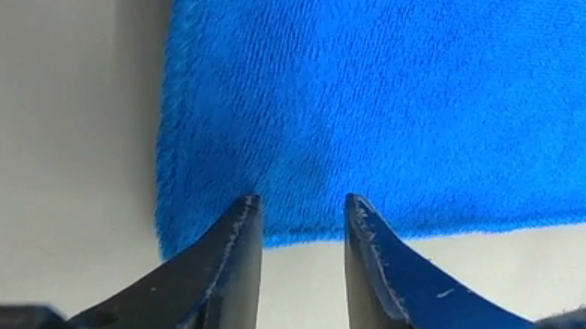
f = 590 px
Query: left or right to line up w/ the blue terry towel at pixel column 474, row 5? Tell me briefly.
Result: From what I can see, right.
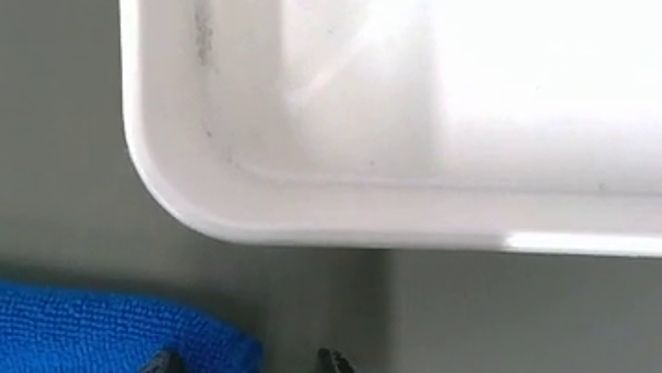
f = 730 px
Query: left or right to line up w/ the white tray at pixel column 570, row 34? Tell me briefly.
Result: From what I can see, right.
